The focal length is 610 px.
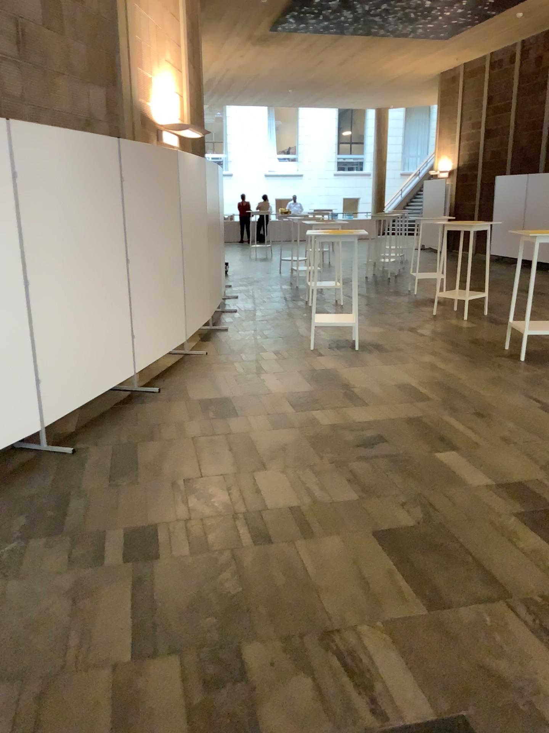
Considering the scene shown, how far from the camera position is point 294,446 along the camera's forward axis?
383 centimetres

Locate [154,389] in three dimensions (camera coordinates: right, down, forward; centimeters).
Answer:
(-100, 21, 500)

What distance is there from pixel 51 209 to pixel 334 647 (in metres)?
2.95

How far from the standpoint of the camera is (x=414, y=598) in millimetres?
2373

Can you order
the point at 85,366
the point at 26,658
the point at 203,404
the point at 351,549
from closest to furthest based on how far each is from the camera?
1. the point at 26,658
2. the point at 351,549
3. the point at 85,366
4. the point at 203,404

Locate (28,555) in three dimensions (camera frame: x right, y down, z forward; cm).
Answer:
(-110, 85, 270)

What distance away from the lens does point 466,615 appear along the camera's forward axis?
7.45ft

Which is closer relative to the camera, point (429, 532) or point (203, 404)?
point (429, 532)

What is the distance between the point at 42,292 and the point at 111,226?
101 cm

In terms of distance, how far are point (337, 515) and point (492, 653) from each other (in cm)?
104

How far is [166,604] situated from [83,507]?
961 millimetres

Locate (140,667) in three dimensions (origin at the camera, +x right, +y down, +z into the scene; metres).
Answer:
(-0.45, 1.01, 2.03)

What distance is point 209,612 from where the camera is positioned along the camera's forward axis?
7.55 ft

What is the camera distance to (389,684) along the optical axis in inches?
77.0

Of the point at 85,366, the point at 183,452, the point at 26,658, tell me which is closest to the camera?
the point at 26,658

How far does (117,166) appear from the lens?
4480mm

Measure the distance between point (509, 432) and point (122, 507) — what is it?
2514 mm

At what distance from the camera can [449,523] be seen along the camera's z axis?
9.51ft

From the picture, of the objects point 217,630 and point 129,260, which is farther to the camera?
point 129,260

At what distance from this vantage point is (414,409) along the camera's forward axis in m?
4.47

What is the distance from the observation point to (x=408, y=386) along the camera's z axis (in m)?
4.97

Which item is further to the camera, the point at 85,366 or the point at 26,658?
the point at 85,366

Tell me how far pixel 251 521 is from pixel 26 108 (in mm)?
2838
